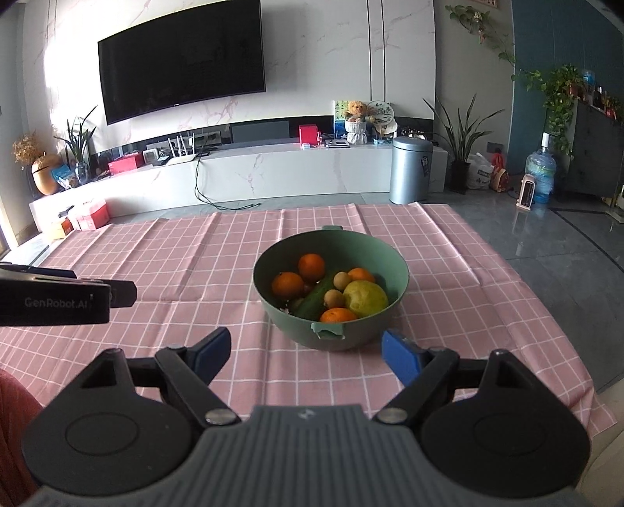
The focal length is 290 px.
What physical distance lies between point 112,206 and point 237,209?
3.340 feet

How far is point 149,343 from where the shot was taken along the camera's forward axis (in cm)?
36.0

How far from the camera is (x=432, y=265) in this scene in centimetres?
48.5

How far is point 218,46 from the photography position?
1388mm

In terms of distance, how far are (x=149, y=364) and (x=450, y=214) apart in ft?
2.383

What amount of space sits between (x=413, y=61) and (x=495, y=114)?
81.4 cm

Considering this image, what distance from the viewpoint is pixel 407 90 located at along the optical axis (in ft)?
5.564

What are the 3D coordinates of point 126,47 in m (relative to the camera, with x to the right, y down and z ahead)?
(-1.224, -1.454, 1.265)

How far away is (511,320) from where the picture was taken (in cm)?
35.5

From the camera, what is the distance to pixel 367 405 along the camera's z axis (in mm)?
282

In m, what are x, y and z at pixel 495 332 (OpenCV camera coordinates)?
(0.265, 0.098, 0.342)

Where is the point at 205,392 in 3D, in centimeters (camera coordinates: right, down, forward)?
(-2.6, 3.3, 6.6)

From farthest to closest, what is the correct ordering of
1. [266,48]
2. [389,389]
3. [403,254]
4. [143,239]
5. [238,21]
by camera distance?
[266,48] → [238,21] → [143,239] → [403,254] → [389,389]

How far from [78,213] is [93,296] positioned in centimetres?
216.7

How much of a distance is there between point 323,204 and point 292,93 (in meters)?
0.799

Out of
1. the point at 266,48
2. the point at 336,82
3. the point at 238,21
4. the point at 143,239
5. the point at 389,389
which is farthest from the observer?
the point at 336,82

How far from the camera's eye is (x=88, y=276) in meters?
0.507

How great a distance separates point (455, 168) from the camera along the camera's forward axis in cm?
180.6

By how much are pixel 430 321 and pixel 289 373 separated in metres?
0.205

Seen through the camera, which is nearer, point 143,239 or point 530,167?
point 143,239

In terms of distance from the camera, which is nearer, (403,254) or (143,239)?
(403,254)

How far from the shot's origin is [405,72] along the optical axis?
1.620 m
